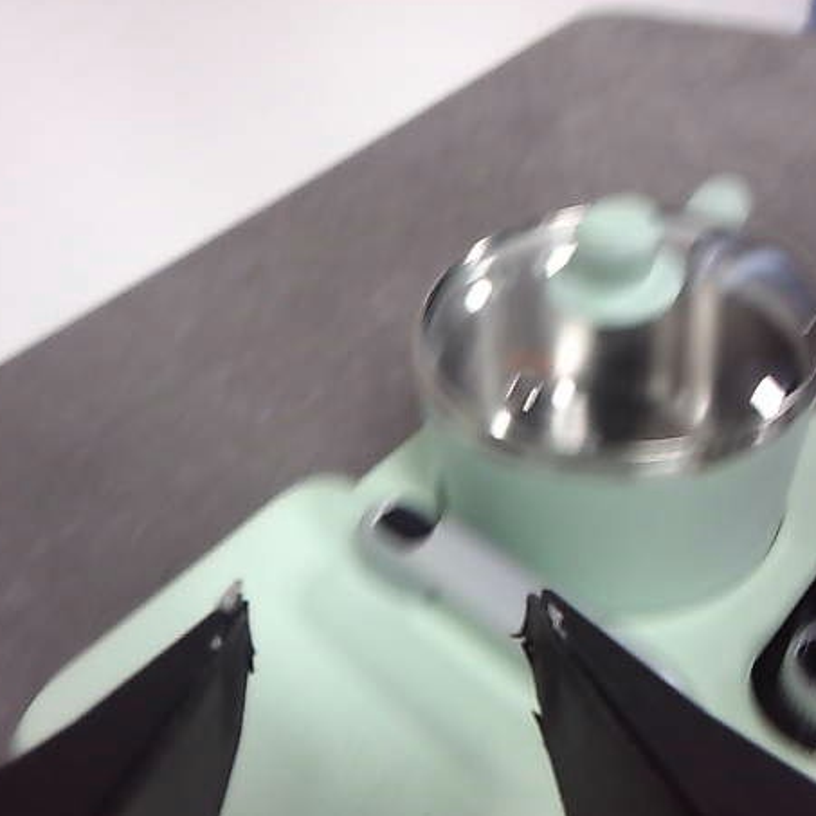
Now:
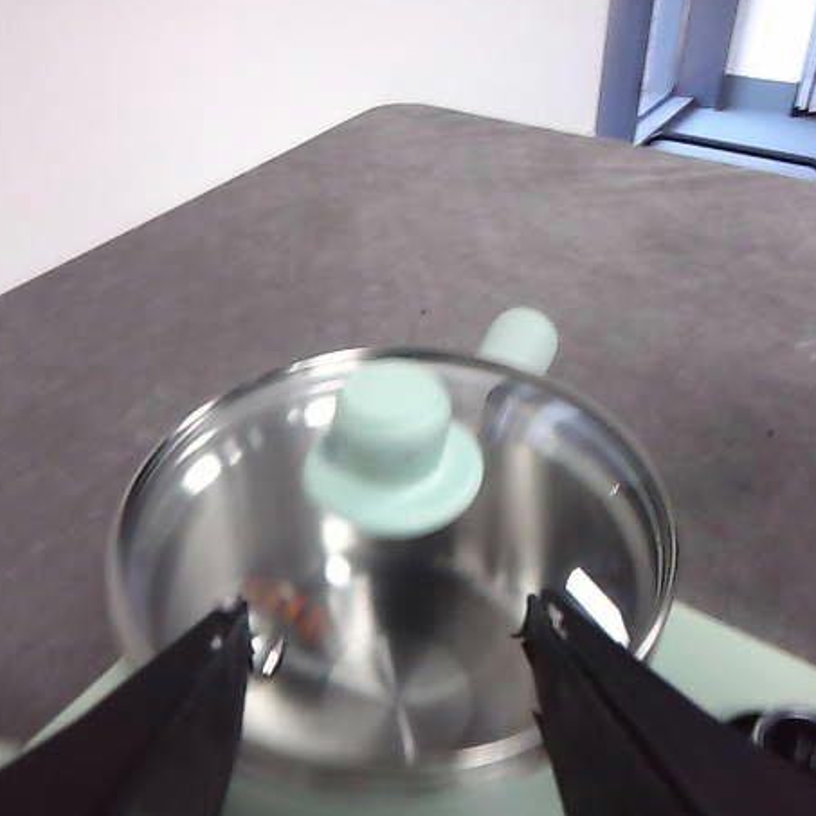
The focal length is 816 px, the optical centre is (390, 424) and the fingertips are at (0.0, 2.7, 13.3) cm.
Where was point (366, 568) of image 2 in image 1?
[586, 388]
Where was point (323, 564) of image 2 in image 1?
[555, 386]
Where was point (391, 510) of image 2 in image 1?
[613, 305]
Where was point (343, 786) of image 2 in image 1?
[573, 467]
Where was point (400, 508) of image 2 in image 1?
[619, 304]
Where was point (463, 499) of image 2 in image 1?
[666, 300]
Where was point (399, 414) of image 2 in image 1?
[623, 237]
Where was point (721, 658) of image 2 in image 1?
out of view
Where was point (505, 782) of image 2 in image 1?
[678, 478]
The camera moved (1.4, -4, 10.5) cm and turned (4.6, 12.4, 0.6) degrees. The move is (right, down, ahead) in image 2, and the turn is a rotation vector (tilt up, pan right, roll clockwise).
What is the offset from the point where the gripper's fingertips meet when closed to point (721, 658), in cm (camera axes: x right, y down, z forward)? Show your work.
In image 1: out of view, so can't triangulate
Depth by eye ≈ 30.1 cm
Right of the camera = (x - centre x) * depth / focal length = (721 - 390) * 30.1 / 816 = 12.2 cm
Down from the camera = (y - centre y) * depth / focal length = (658 - 424) * 30.1 / 816 = 8.6 cm
Offset = (right, down, depth) - fingertips = (12.2, 8.6, 30.1) - (0.0, 2.7, 13.3) = (12.2, 5.9, 16.8) cm
Would closing now pinch that exact spot? no
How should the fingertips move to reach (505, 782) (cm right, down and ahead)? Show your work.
In image 1: (678, 478)
Lens distortion: small
With the camera's turn undone = (678, 478) rotated by (-4.6, -12.4, -0.6) degrees = (493, 538)
Disparity in y = 538 - 782 = -244 px
Pixels from centre = 538 - 424 = 114 px
Depth = (focal length * move down - pixels from centre * move ahead) / disparity = (816 * (-4) - 114 * 10.5) / (-244) = (-3264 - 1197) / (-244) = -4461 / (-244) = 18.3 cm
Right of the camera = (x - centre x) * depth / focal length = (505 - 390) * 18.3 / 816 = 2.6 cm
Down from the camera = (y - centre y) * depth / focal length = (782 - 424) * 18.3 / 816 = 8.0 cm
Offset = (right, down, depth) - fingertips = (2.6, 8.0, 18.3) - (0.0, 2.7, 13.3) = (2.6, 5.3, 5.0) cm
Would closing now pinch that exact spot? no
